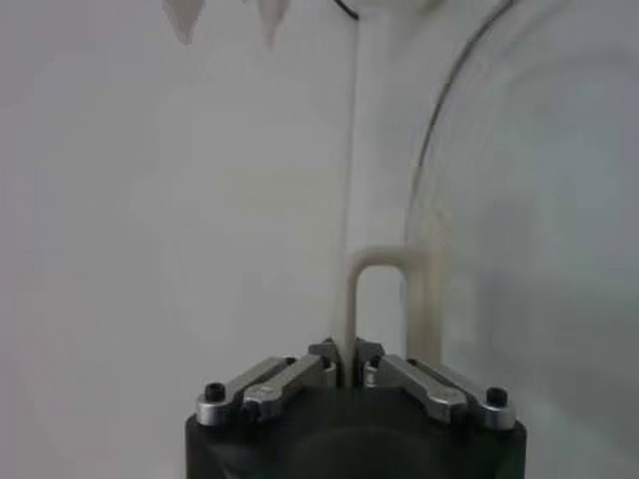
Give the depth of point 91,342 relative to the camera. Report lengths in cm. Around 55.8 cm
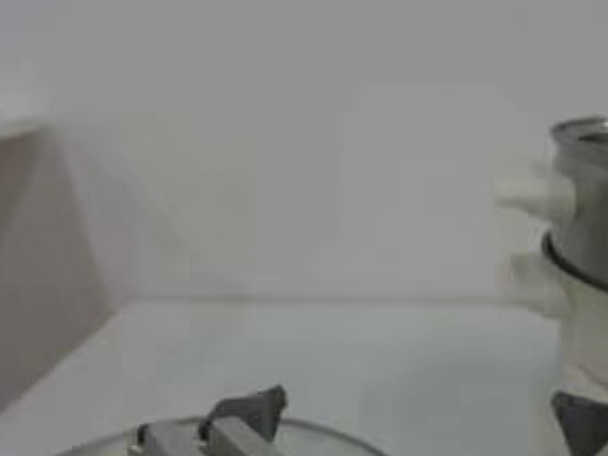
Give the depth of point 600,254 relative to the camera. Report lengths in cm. Around 34.4 cm
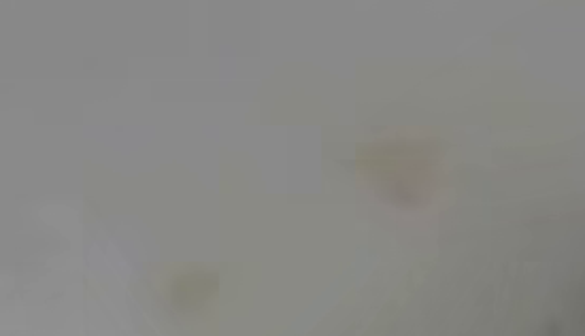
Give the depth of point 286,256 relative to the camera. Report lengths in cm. Around 68.6 cm
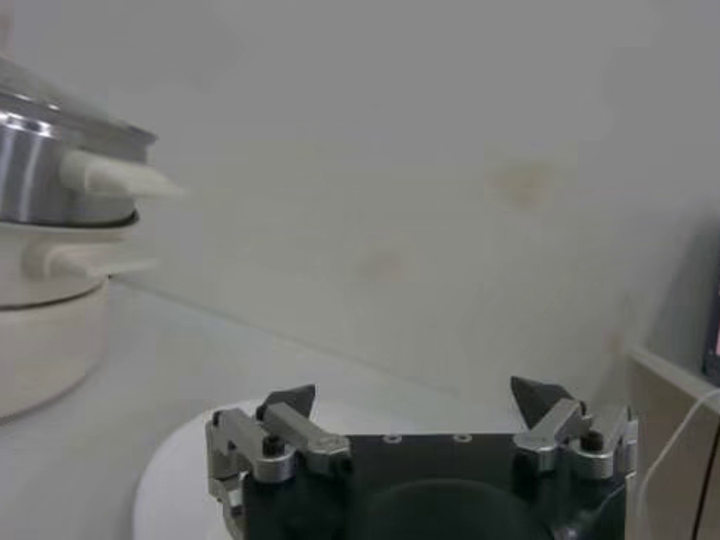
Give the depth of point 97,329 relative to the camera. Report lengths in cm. Around 42.0 cm
